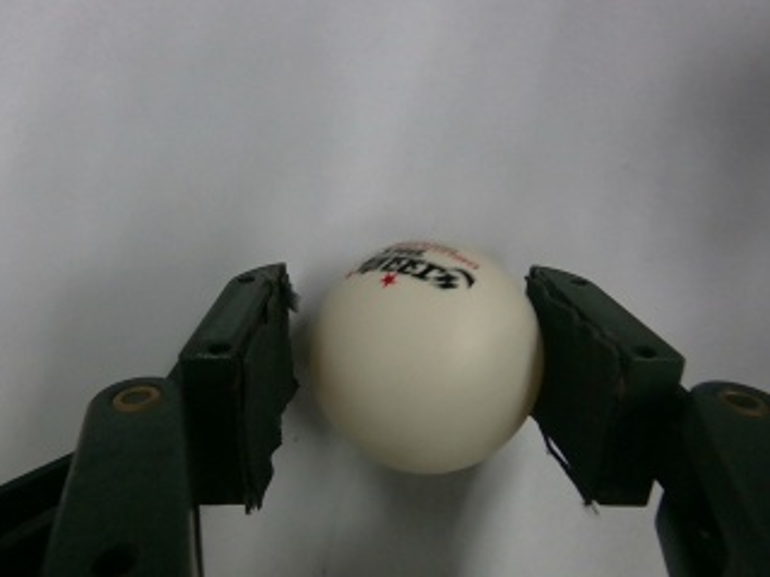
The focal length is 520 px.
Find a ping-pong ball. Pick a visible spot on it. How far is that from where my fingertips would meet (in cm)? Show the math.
Where the fingertips would meet: at (403, 323), depth ≈ 11.4 cm
Ping-pong ball: at (427, 357), depth ≈ 6.8 cm
Ahead = object depth - fingertip depth = 6.8 - 11.4 = -4.6 cm
Right of the fingertips ≈ -0.1 cm
Down from the fingertips ≈ 0.1 cm
Total distance = √(ahead² + right² + down²) = √((-4.6)² + (-0.1)² + 0.1²) = 4.6 cm
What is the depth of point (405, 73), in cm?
12.5
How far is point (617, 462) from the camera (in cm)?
6.9
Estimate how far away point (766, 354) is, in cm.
11.9
